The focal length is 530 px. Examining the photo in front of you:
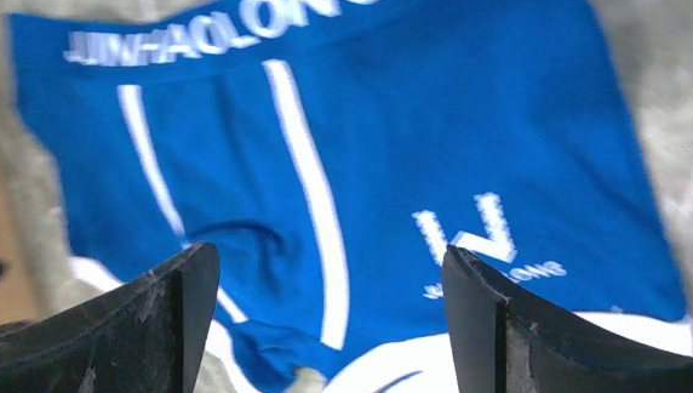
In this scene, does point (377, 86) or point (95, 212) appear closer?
point (377, 86)

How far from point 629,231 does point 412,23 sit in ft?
0.345

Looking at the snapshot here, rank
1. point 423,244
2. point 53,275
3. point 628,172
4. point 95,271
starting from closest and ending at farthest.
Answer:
point 628,172
point 423,244
point 95,271
point 53,275

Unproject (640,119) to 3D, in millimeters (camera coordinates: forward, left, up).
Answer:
(170, -96, 25)

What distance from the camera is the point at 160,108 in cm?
25.7

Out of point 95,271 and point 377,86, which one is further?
point 95,271

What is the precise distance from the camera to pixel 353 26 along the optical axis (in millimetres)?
186

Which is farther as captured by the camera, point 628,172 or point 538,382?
point 628,172

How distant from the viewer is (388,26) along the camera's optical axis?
0.597 ft

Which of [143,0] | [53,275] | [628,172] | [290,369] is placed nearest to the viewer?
[628,172]

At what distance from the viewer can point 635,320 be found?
0.196m

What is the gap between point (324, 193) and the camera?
226 mm

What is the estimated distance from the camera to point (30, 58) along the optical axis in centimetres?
29.8

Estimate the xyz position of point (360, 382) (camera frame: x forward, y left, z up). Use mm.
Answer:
(270, -7, -95)

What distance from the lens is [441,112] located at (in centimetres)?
19.1

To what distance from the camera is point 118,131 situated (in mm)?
282

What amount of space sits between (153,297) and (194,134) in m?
0.162

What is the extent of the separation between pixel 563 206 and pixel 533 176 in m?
0.015

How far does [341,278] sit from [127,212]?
0.149m

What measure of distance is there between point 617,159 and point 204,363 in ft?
0.974

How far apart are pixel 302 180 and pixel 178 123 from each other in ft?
0.239

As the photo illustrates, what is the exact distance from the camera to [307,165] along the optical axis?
0.223 meters

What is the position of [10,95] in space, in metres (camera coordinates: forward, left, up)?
(0.339, 0.218, 0.066)
